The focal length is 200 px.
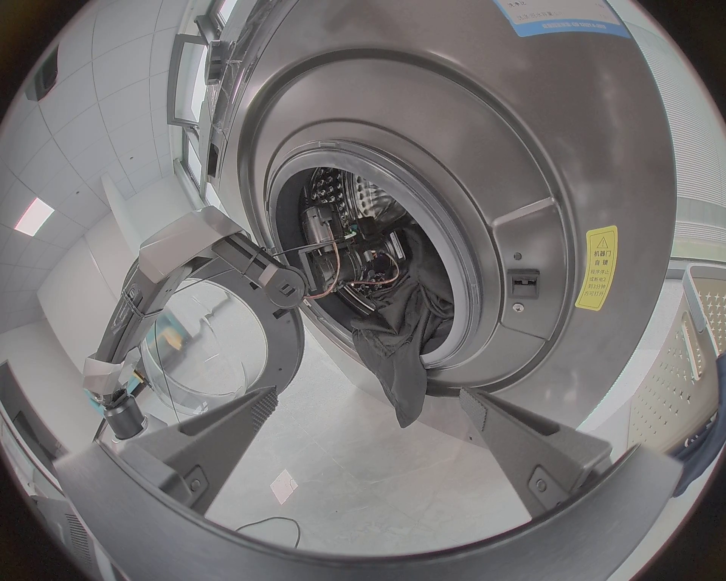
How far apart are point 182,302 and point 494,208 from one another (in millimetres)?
475

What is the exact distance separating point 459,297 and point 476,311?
19mm

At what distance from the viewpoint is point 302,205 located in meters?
0.291

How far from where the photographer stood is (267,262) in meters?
0.234

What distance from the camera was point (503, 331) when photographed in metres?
0.143

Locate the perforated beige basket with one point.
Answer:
(703, 364)

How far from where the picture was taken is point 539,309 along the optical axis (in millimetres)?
109

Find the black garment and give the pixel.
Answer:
(393, 333)

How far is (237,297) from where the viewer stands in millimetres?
345

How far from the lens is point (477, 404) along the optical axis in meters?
0.081

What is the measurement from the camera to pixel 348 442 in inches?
19.44

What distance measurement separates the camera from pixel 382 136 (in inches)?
4.36

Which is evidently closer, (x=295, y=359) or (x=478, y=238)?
(x=478, y=238)

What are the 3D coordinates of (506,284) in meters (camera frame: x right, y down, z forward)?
(0.101, -0.004, 0.121)

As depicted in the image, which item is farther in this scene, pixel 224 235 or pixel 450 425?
pixel 450 425

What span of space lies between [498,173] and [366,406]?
0.667m

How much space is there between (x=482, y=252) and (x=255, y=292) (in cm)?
37.6

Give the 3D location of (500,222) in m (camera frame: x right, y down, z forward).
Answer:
(0.083, -0.041, 0.100)

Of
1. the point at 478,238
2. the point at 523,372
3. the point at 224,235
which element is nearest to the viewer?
the point at 478,238
